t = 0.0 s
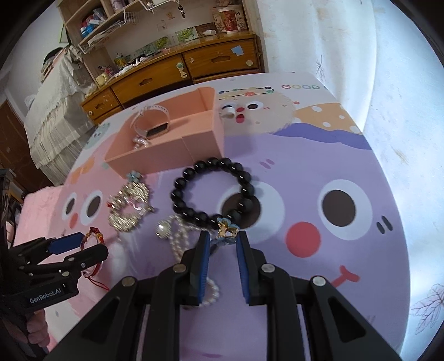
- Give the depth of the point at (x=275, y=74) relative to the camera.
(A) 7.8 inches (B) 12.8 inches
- (B) 12.8 inches
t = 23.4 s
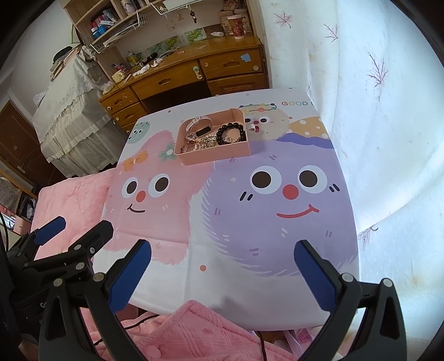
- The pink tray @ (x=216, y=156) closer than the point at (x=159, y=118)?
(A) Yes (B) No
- (A) Yes
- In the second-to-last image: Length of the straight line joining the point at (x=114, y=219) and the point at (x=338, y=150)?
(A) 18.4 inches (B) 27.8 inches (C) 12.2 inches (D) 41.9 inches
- (C) 12.2 inches
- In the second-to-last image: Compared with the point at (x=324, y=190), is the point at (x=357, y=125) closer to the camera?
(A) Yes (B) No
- (B) No
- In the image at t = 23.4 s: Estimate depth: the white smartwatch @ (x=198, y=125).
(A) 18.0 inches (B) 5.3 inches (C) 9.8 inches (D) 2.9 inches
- (A) 18.0 inches
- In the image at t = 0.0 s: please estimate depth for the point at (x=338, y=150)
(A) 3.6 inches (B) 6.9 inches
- (B) 6.9 inches
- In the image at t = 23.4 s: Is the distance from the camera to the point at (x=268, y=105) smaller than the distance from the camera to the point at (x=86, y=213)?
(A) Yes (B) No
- (A) Yes
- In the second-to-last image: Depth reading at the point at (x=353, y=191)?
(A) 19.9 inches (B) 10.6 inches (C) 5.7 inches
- (C) 5.7 inches
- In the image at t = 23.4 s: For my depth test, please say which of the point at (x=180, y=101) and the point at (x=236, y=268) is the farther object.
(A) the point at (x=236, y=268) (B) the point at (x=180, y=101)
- (B) the point at (x=180, y=101)
